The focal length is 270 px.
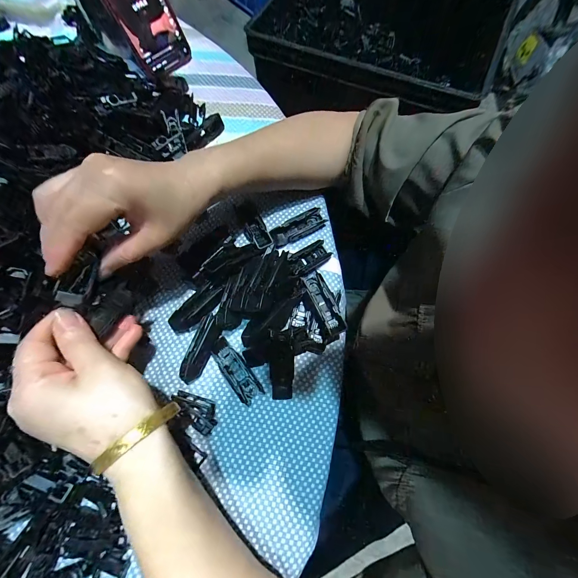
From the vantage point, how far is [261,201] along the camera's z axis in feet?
1.037

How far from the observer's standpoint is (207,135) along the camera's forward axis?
1.152ft

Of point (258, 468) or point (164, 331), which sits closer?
point (258, 468)

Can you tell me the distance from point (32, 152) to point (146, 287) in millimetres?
180

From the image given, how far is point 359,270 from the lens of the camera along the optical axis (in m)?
0.439

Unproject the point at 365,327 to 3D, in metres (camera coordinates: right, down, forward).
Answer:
(0.094, 0.047, 0.330)

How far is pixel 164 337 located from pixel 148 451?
0.134m

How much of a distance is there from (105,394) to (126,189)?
0.126 metres

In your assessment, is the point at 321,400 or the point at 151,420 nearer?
the point at 151,420

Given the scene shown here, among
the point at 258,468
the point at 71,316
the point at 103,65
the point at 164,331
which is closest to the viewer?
the point at 71,316

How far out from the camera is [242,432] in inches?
9.80

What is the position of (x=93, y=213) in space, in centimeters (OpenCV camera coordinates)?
(-12.3, -4.8, 16.9)

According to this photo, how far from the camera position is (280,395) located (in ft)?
0.832

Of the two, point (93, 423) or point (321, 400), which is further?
point (321, 400)

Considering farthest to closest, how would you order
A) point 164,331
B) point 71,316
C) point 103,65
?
point 103,65 → point 164,331 → point 71,316

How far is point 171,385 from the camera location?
25.9 centimetres

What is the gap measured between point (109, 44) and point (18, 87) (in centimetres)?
18.3

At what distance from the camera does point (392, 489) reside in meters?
0.209

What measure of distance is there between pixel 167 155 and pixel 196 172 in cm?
13.3

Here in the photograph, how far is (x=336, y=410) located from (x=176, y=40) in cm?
52.8

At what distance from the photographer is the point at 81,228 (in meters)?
0.171

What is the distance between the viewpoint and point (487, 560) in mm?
145

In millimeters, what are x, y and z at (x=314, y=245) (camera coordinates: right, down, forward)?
(28, -47, 290)
